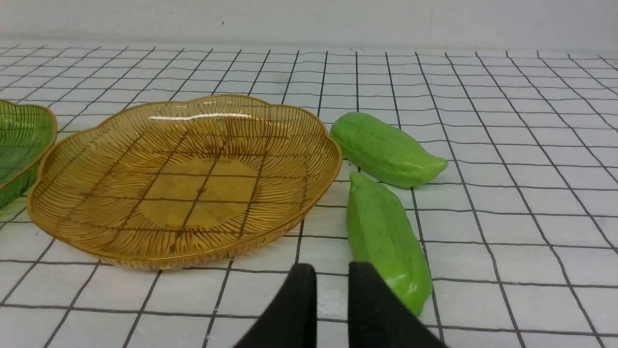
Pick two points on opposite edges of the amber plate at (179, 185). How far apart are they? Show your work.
Actual size ~ 23.5 cm
Edge pixels: (28, 201), (341, 165)
Size in the image = sqrt((341 - 28)**2 + (201 - 165)**2) = 315 px
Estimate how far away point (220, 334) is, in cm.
27.1
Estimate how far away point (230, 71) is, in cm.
65.9
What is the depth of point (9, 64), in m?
0.668
